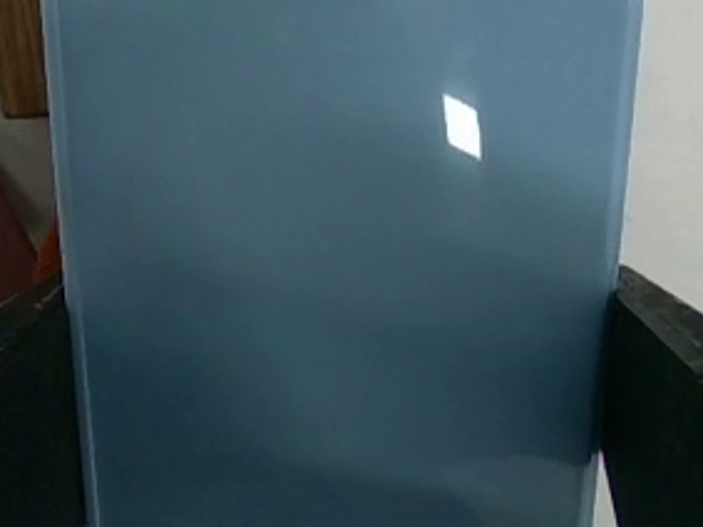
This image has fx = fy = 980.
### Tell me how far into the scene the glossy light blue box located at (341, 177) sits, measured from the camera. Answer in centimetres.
11.3 centimeters.

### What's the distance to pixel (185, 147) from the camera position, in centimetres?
11.0 centimeters.

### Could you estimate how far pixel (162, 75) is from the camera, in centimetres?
10.6 centimeters.

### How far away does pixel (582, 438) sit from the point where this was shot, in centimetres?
13.1 centimeters.

